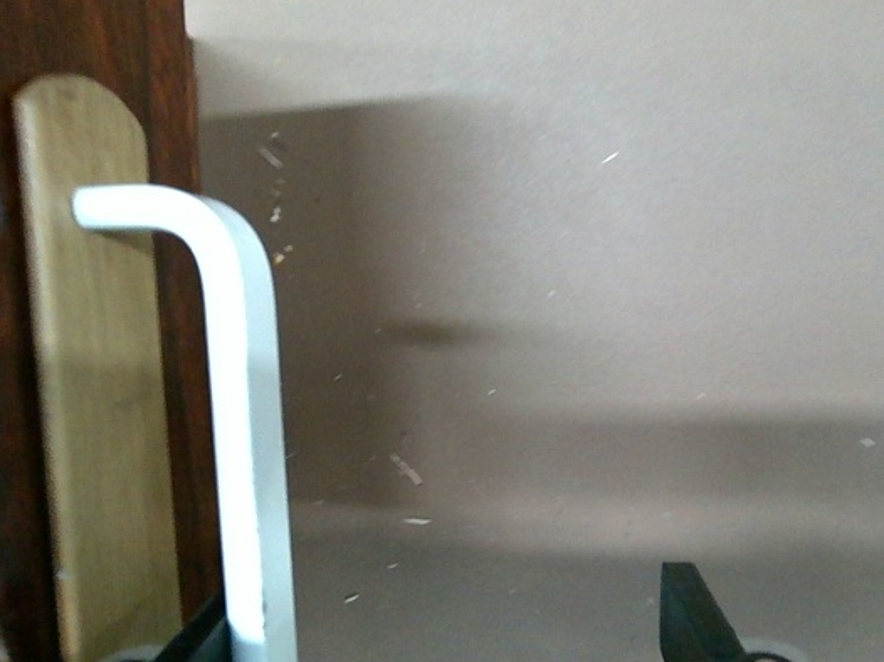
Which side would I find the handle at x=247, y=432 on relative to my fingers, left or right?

left

